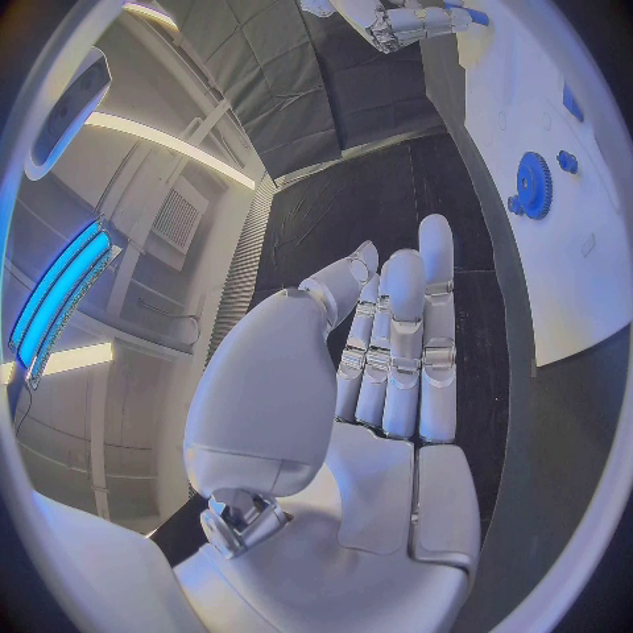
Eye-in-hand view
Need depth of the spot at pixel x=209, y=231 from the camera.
1748 mm.

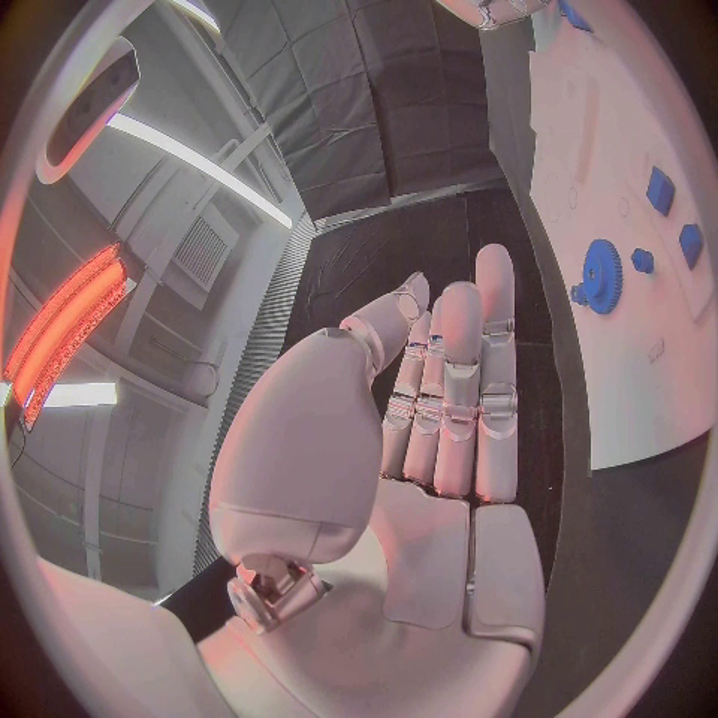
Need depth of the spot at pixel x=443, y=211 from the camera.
975 mm.

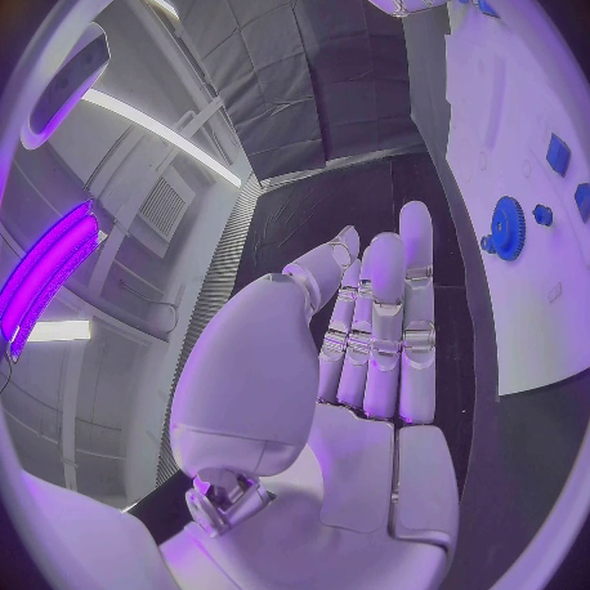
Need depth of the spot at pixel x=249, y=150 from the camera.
1134 mm.

